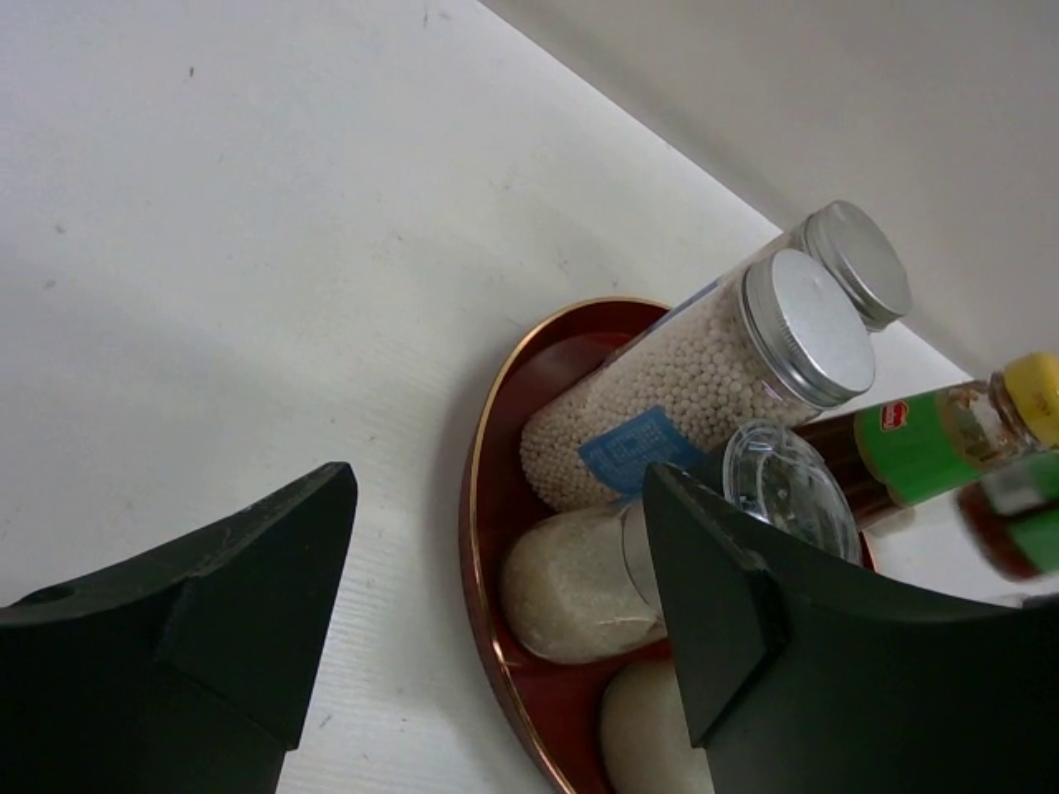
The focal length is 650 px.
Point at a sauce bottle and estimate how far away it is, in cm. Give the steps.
Pixel: (899, 454)
Edges: (927, 392), (957, 486)
Apparent span = sqrt((957 - 927)**2 + (486 - 392)**2) = 99 px
Actual span ~ 3.6 cm
Distance from the camera = focal length * actual span / apparent span = 650 * 3.6 / 99 = 23.6 cm
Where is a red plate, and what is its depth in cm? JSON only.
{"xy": [550, 702], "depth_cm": 26.8}
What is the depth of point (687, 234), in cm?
50.5
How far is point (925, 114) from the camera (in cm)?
53.5
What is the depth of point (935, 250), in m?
0.649
